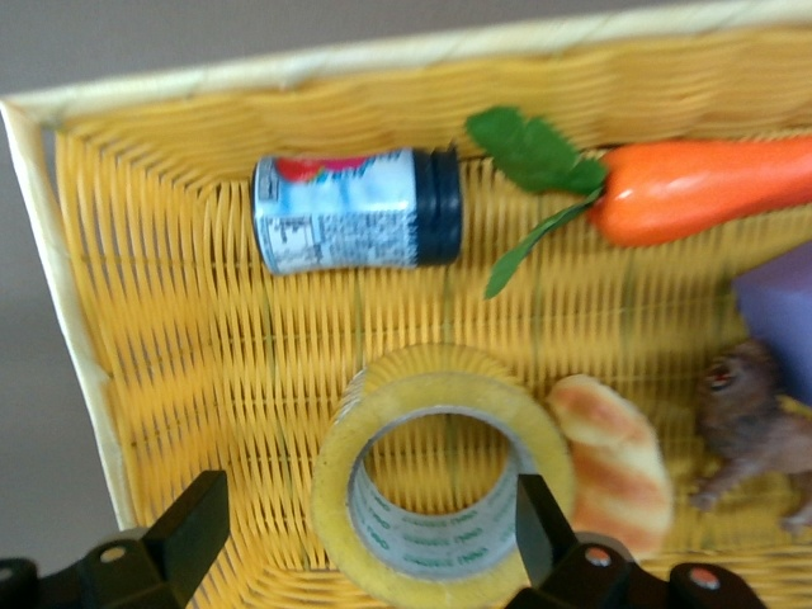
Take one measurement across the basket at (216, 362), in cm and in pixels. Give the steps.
Real size ≈ 29.2 cm
Edge pixels: (56, 303), (733, 303)
Size in the image = 733 − 56 = 677 px
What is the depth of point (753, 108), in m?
0.197
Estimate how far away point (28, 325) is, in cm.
24.7
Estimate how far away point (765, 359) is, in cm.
21.8
